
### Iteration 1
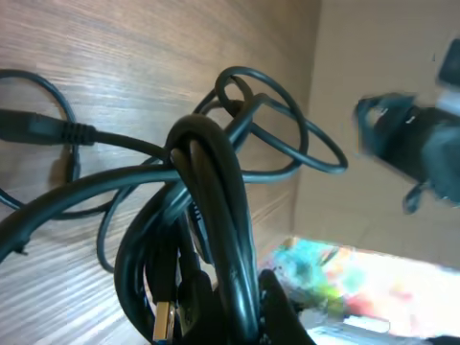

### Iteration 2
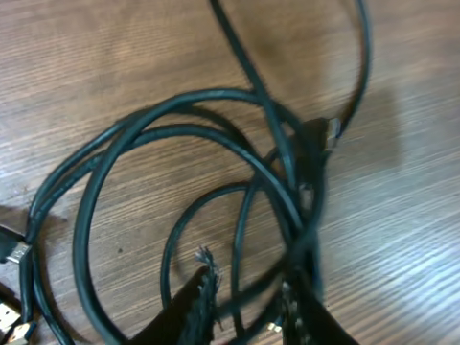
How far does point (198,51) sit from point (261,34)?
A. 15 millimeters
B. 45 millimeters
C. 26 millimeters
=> B.
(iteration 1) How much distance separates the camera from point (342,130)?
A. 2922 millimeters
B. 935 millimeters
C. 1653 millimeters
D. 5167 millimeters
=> B.
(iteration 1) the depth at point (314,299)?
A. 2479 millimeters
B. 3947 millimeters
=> A.
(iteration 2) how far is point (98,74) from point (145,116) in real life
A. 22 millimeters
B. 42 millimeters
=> B.
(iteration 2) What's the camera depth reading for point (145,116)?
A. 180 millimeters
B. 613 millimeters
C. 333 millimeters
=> A.
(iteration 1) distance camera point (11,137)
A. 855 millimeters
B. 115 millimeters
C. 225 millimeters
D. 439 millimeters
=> C.
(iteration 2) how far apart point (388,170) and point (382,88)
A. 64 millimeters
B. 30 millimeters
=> A.
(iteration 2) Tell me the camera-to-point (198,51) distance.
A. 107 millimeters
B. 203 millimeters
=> B.
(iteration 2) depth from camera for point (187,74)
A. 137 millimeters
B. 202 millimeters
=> B.
